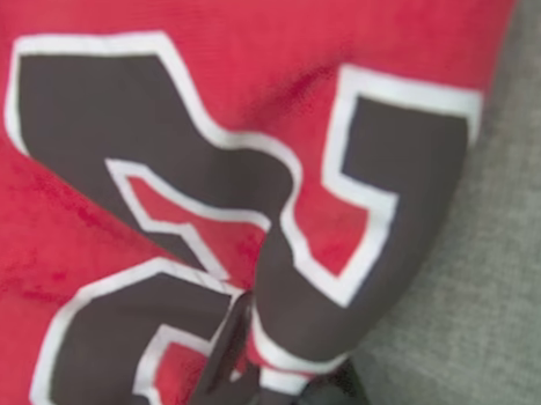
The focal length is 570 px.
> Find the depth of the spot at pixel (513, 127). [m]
0.062
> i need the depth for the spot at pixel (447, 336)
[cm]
6.9
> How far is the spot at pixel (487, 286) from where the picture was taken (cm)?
6.5
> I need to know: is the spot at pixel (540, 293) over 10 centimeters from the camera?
Nope
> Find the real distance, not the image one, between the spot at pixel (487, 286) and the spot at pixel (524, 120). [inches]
0.7
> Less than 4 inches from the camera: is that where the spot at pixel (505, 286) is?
Yep
